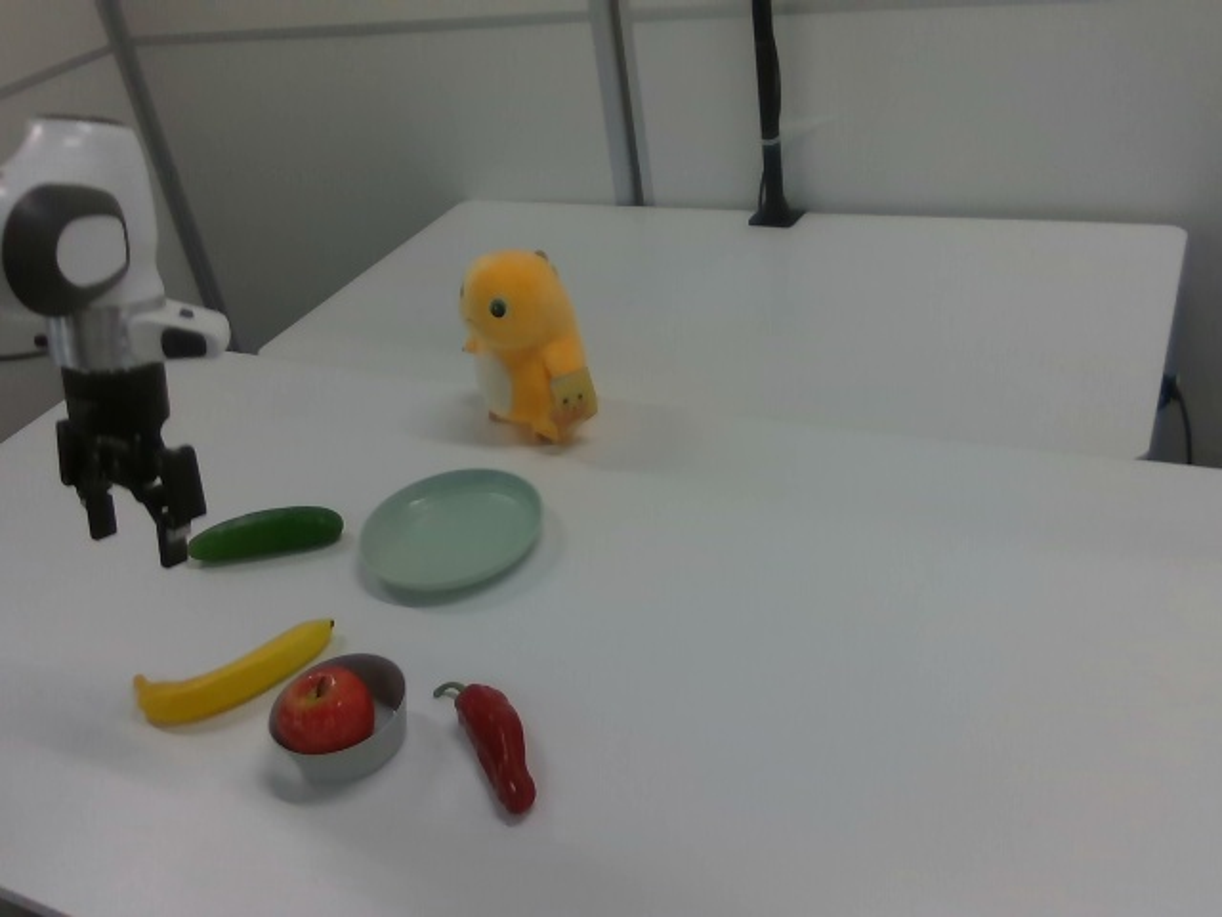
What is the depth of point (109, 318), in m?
0.863
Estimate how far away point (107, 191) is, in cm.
82.9
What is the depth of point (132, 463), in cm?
92.3
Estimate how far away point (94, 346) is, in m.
0.867
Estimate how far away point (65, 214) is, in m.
0.770
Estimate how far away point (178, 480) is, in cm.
90.7
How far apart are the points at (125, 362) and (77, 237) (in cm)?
12.5
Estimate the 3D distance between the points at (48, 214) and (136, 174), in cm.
10.7
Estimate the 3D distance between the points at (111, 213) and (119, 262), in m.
0.035
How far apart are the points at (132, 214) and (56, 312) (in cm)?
10.5
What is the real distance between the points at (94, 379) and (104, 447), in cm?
7.1
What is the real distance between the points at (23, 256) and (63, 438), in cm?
25.2
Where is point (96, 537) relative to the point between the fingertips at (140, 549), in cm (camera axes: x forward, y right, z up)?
1.3, -4.3, 0.9
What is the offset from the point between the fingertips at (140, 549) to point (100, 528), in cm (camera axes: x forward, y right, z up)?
1.4, -4.0, 1.7
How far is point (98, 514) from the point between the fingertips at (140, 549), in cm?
5.0
